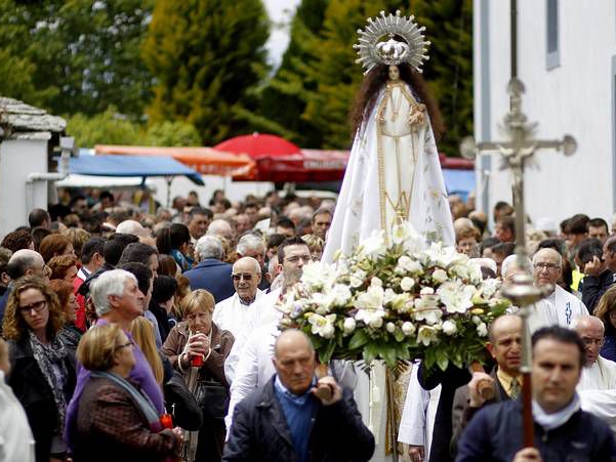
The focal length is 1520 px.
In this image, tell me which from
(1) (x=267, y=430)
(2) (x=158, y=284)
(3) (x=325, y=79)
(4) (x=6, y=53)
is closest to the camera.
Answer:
(1) (x=267, y=430)

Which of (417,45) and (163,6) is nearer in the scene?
(417,45)

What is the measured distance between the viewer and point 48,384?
334 inches

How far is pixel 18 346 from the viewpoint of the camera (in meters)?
8.54

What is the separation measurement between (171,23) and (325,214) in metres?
43.9

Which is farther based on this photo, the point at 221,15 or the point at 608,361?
the point at 221,15

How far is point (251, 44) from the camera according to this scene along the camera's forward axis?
199 feet

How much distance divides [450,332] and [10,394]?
7.71ft

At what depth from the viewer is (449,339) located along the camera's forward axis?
8206 millimetres

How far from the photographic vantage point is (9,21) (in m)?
47.2

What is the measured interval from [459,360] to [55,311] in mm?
2369

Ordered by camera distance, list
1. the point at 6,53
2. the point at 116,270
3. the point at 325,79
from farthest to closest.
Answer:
the point at 325,79
the point at 6,53
the point at 116,270

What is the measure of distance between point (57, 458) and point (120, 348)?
1.26m

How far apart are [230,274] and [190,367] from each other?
247 cm

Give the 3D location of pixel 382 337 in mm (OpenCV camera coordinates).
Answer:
(400, 570, 8122)

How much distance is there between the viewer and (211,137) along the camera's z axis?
196ft

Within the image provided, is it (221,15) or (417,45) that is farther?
(221,15)

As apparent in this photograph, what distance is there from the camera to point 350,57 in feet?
172

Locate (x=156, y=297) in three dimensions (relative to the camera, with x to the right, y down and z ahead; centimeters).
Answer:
(-110, 48, 1105)

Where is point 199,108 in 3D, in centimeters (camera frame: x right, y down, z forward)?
(-423, -478, 5909)

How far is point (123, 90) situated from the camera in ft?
204

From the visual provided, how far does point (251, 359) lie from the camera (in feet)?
28.0

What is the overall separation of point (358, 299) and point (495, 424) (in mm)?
2148
